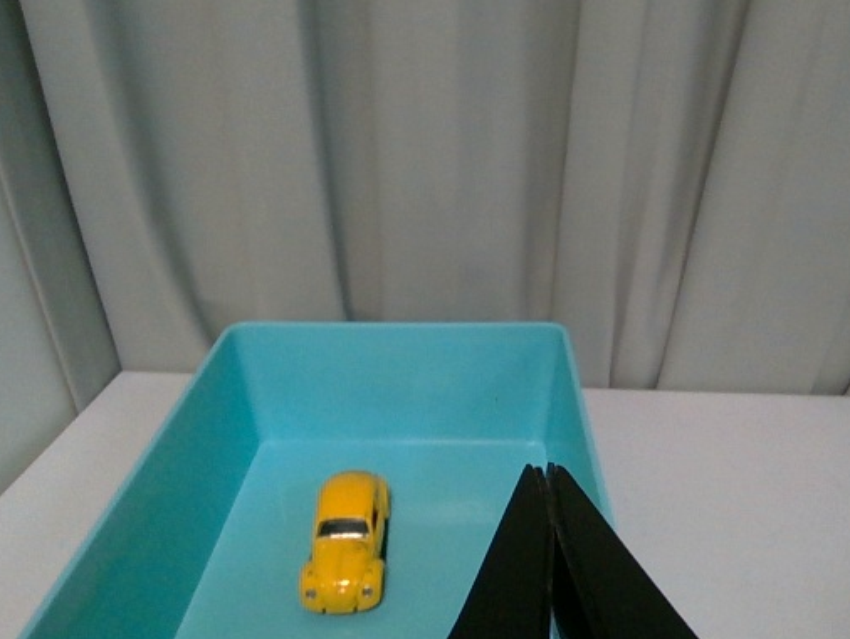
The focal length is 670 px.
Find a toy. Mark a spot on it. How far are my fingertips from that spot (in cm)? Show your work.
Where the fingertips would meet: pixel (530, 470), depth ≈ 10.2 cm
Toy: pixel (343, 572), depth ≈ 37.6 cm
Ahead = object depth - fingertip depth = 37.6 - 10.2 = 27.4 cm
Right of the fingertips ≈ -8.1 cm
Down from the fingertips ≈ 11.5 cm
Distance = √(ahead² + right² + down²) = √(27.4² + (-8.1)² + 11.5²) = 30.8 cm
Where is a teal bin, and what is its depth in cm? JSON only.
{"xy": [175, 621], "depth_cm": 37.1}
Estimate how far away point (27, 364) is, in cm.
50.1
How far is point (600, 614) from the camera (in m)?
0.069
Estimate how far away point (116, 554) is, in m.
0.312
